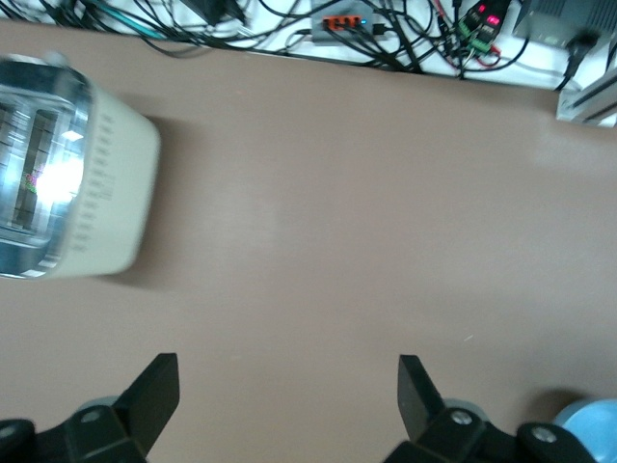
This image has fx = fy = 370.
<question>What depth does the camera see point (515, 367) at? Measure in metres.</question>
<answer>Point (515, 367) sits about 0.523 metres away.</answer>
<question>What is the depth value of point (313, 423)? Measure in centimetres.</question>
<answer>The depth is 54.1 centimetres.</answer>
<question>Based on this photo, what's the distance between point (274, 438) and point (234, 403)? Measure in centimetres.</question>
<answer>approx 7.7 centimetres</answer>
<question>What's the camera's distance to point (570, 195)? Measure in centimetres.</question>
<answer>52.9 centimetres from the camera.</answer>
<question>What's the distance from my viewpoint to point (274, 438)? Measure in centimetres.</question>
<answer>I'd estimate 54.5 centimetres.</answer>
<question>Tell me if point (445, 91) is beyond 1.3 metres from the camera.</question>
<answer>nope</answer>
